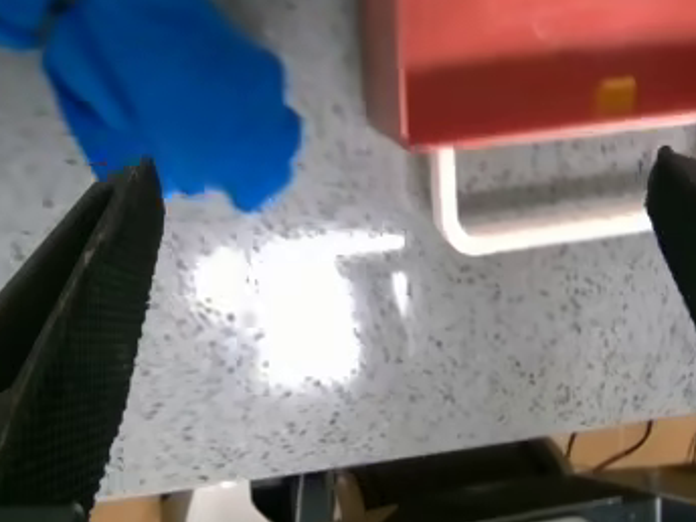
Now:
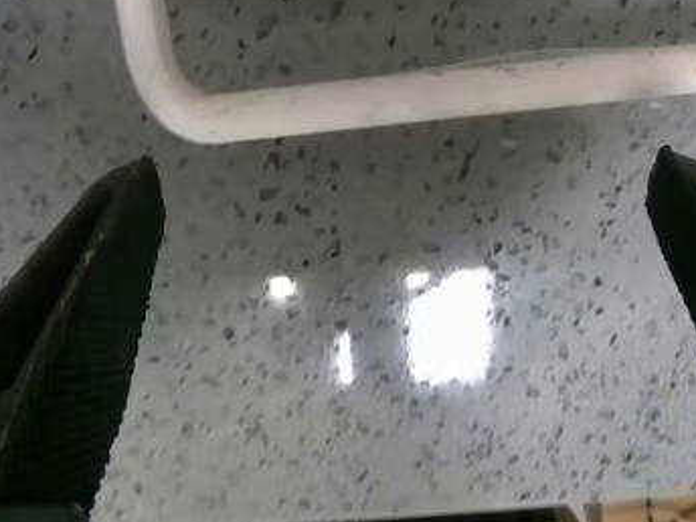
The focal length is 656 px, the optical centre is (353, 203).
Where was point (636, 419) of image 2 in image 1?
[640, 378]
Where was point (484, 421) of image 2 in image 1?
[565, 383]
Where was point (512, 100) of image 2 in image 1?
[608, 231]
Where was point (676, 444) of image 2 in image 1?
[659, 389]
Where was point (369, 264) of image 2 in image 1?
[513, 302]
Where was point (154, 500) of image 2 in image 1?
[391, 440]
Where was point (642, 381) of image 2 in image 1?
[643, 357]
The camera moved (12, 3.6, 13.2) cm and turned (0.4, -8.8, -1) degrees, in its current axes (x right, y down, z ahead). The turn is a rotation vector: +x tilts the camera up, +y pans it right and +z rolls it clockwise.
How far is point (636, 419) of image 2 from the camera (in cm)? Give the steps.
Same point in image 1: (640, 378)
Lens distortion: small
With the camera's turn undone = (640, 378) rotated by (-0.4, 8.8, 1) degrees = (767, 404)
Parallax in x = 767 - 636 = 131 px
Pixels from centre = 767 - 353 = 414 px
Depth = (focal length * move right - pixels from centre * move ahead) / parallax = (656 * 12 - 414 * 13.2) / 131 = (7872 - 5464.8) / 131 = 2407.2 / 131 = 18.4 cm
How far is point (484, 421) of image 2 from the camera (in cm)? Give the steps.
Same point in image 1: (565, 383)
Lens distortion: small
With the camera's turn undone = (565, 383) rotated by (-0.4, 8.8, 1) degrees = (680, 405)
Parallax in x = 680 - 484 = 196 px
Pixels from centre = 680 - 353 = 327 px
Depth = (focal length * move right - pixels from centre * move ahead) / parallax = (656 * 12 - 327 * 13.2) / 196 = (7872 - 4316.4) / 196 = 3555.6 / 196 = 18.1 cm
